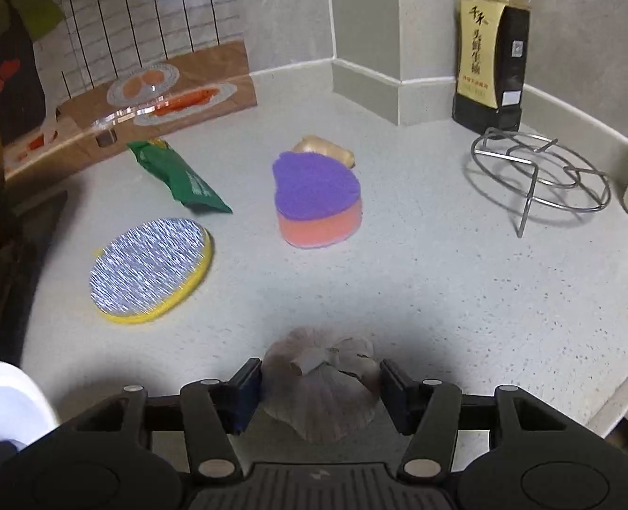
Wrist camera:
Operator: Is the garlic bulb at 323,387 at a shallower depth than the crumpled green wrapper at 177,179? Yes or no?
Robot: yes
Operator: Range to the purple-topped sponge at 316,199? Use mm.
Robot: 261 mm
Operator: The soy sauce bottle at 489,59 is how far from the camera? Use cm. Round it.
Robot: 33 cm
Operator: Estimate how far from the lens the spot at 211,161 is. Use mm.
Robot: 402 mm
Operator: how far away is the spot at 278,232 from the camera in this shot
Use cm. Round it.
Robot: 28 cm
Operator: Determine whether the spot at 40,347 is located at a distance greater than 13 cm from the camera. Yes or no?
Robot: yes
